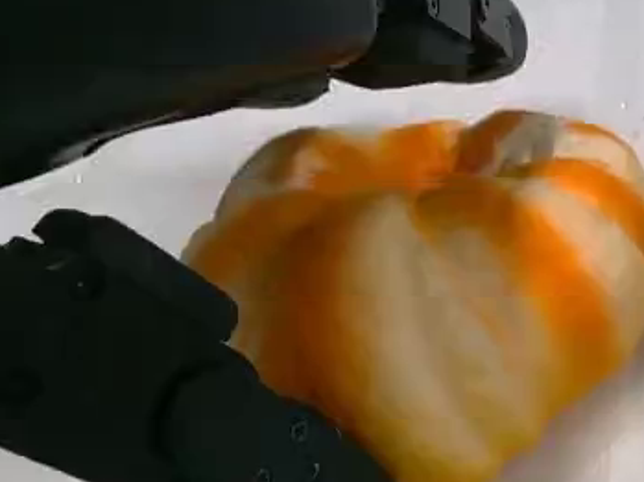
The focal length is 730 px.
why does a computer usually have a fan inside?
it moves air over the hot parts so they don't overheat.
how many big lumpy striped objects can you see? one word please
one
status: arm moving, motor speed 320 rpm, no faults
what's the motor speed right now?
320 rpm
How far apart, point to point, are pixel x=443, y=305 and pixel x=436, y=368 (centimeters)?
1 cm.
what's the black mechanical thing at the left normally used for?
gripping and picking things up
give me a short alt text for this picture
a black gripper next to a lumpy, round orange and cream object on a pale surface.
